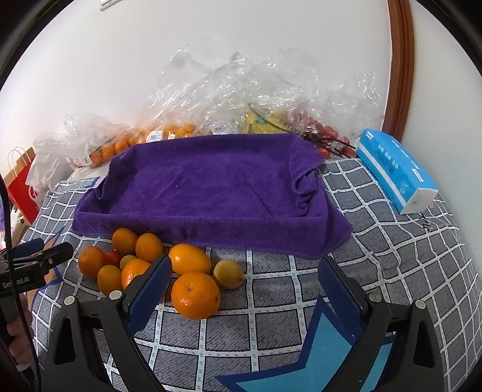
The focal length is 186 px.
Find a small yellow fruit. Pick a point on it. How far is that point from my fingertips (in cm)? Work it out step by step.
Where the fingertips would meet: pixel (245, 257), depth ~ 12.9 cm
Small yellow fruit: pixel (228, 274), depth ~ 15.1 cm
Forward = object depth - fingertip depth = 15.1 - 12.9 = 2.2 cm
Right of the fingertips ~ -1.4 cm
Down from the fingertips ~ 2.3 cm
Straight-line distance = sqrt(forward**2 + right**2 + down**2) = sqrt(2.2**2 + (-1.4)**2 + 2.3**2) = 3.5 cm
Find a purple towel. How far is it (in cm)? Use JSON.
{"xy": [211, 181], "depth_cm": 27.5}
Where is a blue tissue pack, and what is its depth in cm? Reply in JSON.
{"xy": [394, 168], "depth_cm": 20.3}
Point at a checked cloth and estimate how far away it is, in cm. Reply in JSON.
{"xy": [391, 241], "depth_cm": 16.5}
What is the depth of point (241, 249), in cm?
18.8
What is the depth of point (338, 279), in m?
0.078
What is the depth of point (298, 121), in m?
0.316
